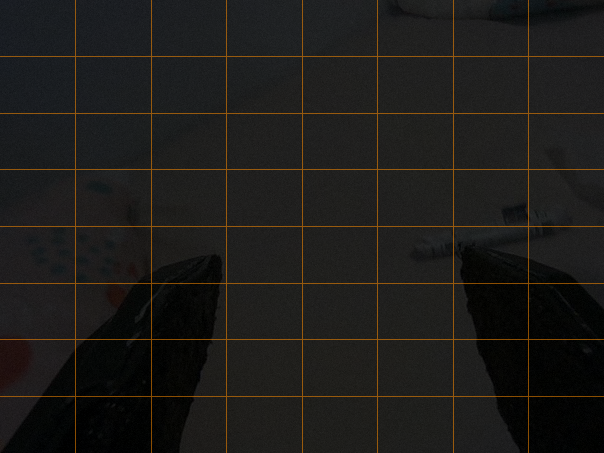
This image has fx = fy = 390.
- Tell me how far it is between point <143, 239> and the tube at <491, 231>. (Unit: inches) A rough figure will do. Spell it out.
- Twenty inches
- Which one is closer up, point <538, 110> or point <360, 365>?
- Point <360, 365>
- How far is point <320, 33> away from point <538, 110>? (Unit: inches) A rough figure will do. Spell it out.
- Twenty-four inches
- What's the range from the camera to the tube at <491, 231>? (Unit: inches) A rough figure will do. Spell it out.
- Fifteen inches
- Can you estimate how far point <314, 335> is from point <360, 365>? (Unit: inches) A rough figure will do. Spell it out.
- Two inches
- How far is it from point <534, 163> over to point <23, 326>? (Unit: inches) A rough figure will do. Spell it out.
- Twenty-one inches
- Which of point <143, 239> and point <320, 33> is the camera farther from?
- Point <320, 33>
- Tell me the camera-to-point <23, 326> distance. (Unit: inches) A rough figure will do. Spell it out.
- Thirteen inches
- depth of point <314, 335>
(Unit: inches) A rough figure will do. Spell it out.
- Fifteen inches
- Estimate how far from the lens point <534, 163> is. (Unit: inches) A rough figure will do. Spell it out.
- Eighteen inches
